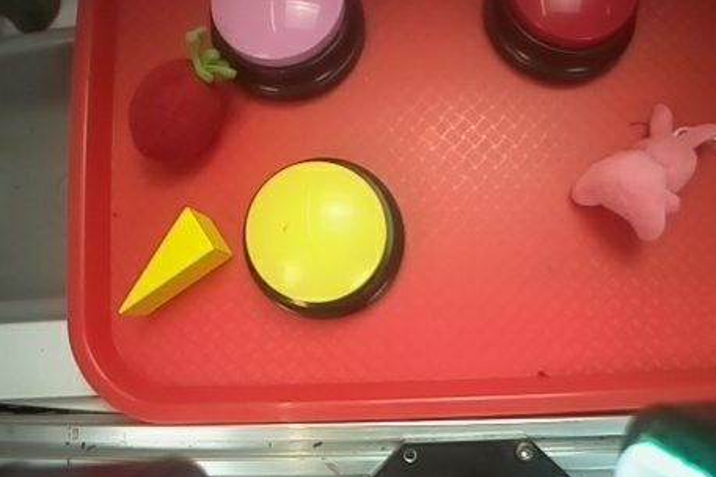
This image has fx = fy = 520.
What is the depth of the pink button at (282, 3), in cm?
27.7
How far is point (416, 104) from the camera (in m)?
0.294
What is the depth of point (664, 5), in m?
0.299
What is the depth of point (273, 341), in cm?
28.7
